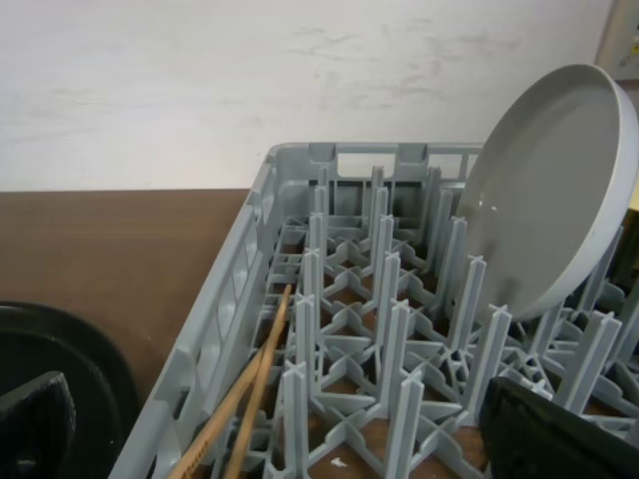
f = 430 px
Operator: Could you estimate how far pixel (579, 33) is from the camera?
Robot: Approximately 54.9 centimeters
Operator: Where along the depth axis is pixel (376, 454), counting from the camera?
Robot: Approximately 26.4 centimeters
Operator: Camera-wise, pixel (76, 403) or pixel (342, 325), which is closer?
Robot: Pixel (76, 403)
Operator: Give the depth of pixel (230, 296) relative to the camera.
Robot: Approximately 28.1 centimeters
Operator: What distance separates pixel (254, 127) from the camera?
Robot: Approximately 58.6 centimeters
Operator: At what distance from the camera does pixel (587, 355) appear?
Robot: Approximately 25.4 centimeters
